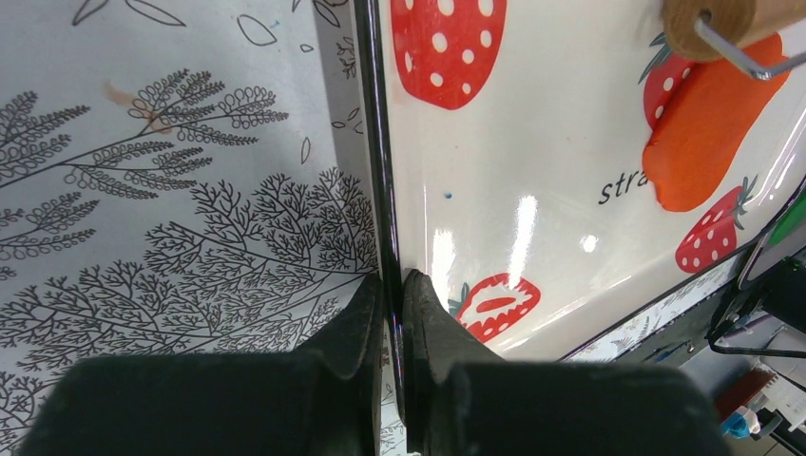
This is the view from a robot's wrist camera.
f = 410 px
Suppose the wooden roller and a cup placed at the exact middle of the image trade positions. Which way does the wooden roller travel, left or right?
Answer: left
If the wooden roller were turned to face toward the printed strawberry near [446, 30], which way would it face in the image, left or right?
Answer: left
